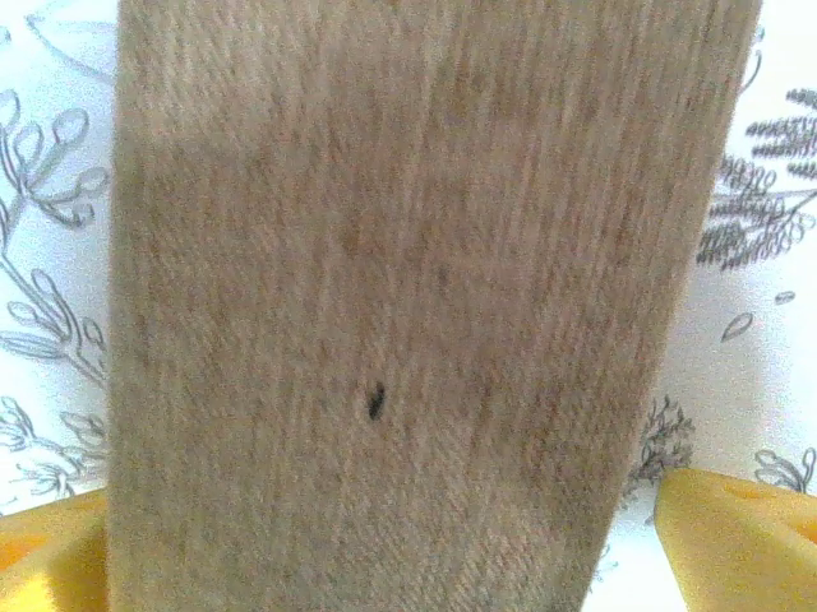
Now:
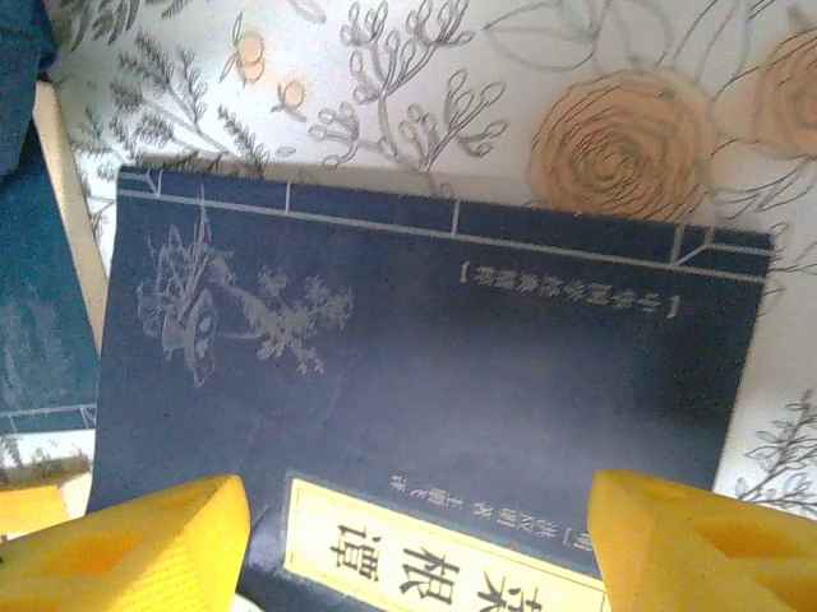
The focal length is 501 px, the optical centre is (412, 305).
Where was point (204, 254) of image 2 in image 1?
out of view
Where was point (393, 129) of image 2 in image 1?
out of view
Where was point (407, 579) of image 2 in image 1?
out of view
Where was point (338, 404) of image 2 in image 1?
out of view
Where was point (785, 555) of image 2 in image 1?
on the gripper
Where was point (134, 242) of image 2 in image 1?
out of view
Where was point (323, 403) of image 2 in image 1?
out of view
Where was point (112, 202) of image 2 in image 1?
out of view
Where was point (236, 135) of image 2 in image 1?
out of view
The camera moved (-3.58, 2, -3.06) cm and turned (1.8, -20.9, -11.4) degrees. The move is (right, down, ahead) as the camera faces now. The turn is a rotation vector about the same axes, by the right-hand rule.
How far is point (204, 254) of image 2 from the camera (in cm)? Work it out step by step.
Same point in image 1: out of view, so can't triangulate
Depth ≈ 15.3 cm
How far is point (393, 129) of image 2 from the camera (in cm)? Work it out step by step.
Same point in image 1: out of view, so can't triangulate
Depth ≈ 13.2 cm
